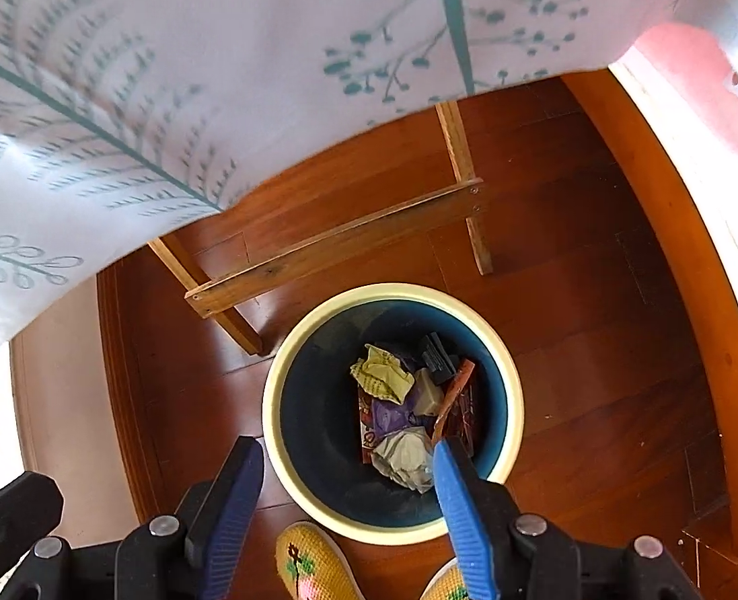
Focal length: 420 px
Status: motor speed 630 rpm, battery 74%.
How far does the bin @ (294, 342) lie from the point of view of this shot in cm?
36.7 centimetres

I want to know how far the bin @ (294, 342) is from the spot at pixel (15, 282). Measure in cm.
25.8 centimetres

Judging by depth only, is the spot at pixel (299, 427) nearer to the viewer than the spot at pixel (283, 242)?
yes

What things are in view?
There is a round bin with rubbish in it, a patterned cloth, wooden legs with a crossbar, yellow slippers, a wooden floor and a gripper.

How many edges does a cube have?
Twelve edges

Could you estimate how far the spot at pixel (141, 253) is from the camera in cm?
74.9 centimetres

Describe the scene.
The camera looks down past two blue-tipped gripper fingers into a round container holding crumpled paper, wrappers and other small items. It stands on a reddish-brown wooden floor beside wooden legs and a white cloth with a green leaf pattern. Part of a pair of yellow slippers with a colourful design shows at the bottom.

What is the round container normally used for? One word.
Rubbish

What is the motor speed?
The motor speed is 630 rpm.

